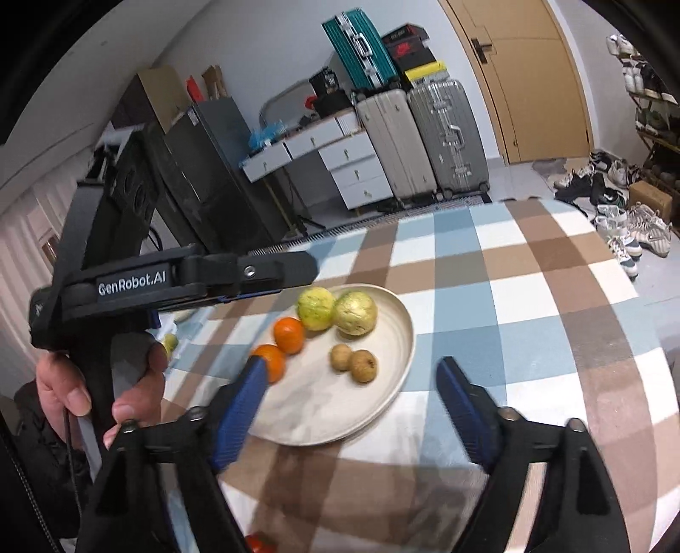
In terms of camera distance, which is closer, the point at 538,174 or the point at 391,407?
the point at 391,407

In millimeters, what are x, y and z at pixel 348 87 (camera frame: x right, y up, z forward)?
(-32, 1482, 1432)

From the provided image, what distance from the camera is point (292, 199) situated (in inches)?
96.98

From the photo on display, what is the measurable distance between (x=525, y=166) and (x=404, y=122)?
122.2cm

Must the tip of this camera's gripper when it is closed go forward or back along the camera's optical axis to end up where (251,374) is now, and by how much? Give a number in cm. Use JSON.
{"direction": "back", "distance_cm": 2.9}

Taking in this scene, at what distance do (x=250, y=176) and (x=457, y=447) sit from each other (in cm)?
224.0

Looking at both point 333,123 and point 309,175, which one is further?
point 309,175

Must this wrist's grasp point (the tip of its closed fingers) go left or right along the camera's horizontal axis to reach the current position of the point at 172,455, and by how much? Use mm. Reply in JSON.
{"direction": "left", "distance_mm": 57}

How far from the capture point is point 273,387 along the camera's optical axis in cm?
27.8

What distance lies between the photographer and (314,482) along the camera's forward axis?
0.581 feet

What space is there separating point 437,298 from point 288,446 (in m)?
0.222

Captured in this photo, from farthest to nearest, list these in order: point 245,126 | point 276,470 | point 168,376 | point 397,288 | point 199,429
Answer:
point 245,126, point 168,376, point 397,288, point 276,470, point 199,429

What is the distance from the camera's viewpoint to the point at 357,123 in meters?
1.504

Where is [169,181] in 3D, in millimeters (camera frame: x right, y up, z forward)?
(-2019, 1251, 2162)

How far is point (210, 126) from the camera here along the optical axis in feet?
5.418

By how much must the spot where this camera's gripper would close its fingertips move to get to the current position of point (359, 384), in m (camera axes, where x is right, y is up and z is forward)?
(0.005, -0.049, 0.110)

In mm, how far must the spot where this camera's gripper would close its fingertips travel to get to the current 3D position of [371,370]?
104

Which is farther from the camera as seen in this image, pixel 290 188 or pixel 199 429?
pixel 290 188

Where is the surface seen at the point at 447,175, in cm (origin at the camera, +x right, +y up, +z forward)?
(63.8, 80.7, 155.1)

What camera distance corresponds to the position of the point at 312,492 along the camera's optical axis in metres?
0.170

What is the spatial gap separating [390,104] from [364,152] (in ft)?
1.299

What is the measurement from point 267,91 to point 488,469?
2819 mm

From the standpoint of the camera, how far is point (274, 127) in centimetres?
190.2

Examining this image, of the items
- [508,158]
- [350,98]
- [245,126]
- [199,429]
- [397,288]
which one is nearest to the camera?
[199,429]

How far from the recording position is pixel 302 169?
7.557ft

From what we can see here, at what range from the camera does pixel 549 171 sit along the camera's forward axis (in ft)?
4.868

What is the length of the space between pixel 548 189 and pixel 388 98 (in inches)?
48.19
